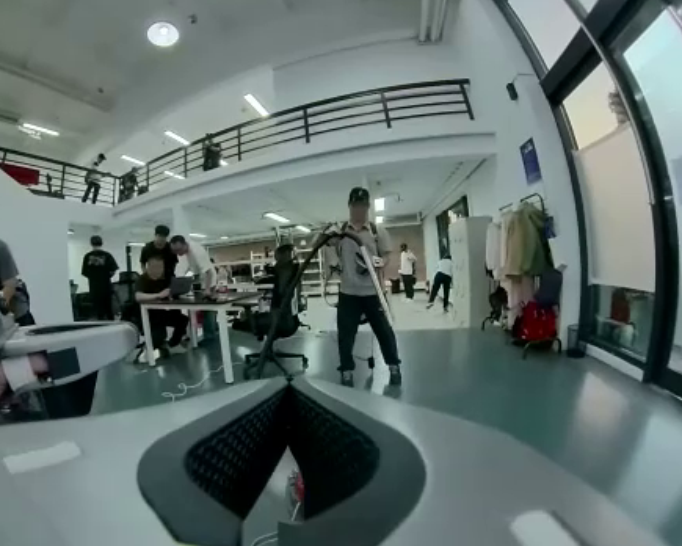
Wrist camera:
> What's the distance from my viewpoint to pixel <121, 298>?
6.8ft
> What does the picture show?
It shows several people in a spacious white two-level workspace, with a person in a cap standing in the middle holding a long device.
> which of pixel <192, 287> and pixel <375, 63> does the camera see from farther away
pixel <375, 63>
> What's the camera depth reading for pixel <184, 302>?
6.1ft
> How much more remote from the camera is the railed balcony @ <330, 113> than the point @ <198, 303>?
4.8ft
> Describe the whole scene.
A wide-angle view shows a bright, high-ceilinged indoor space with a glossy grey-green floor, an upper level with a black railing, and tall windows on the right. A person in a dark cap stands in the middle holding a long device, while others gather around a laptop at a table on the left and more people are in the background and upstairs. A rack of clothes stands near the windows, and a grey and black structure fills the foreground.
